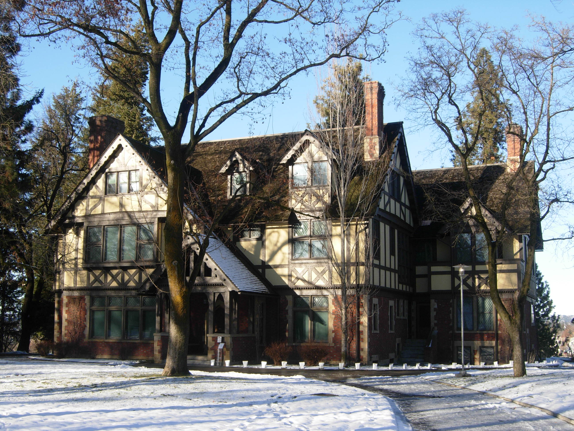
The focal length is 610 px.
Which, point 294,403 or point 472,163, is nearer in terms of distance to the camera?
point 294,403

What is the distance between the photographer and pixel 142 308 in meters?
27.8

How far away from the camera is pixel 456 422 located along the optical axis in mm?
12070

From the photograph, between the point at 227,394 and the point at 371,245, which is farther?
the point at 371,245

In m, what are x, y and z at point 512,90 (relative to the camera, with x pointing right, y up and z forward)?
(7.77, 4.32, 20.95)

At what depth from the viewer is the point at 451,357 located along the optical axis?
29797 mm

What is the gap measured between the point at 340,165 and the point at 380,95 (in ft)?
18.2

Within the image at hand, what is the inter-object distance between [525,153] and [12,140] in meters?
20.6

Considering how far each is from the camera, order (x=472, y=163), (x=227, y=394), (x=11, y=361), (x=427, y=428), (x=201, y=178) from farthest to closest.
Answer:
(x=472, y=163) → (x=201, y=178) → (x=11, y=361) → (x=227, y=394) → (x=427, y=428)

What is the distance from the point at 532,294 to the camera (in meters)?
32.5

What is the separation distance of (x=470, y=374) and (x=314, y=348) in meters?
7.00

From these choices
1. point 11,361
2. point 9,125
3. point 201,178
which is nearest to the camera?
point 9,125

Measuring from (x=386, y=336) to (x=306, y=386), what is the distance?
41.3 ft

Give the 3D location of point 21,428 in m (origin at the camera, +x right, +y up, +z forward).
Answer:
(-4.28, -3.44, 9.80)

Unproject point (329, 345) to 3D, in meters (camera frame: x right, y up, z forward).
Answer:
(1.82, -5.62, 26.22)

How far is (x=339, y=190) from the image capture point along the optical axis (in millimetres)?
25141

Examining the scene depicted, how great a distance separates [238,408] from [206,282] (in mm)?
13468

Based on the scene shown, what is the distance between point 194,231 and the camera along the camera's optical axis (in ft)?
86.9

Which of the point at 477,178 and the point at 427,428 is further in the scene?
the point at 477,178

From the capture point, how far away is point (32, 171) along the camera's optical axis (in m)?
36.9

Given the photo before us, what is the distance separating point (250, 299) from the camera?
26.9 m

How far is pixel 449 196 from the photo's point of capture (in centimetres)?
2616

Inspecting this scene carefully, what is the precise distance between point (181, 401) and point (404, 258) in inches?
781
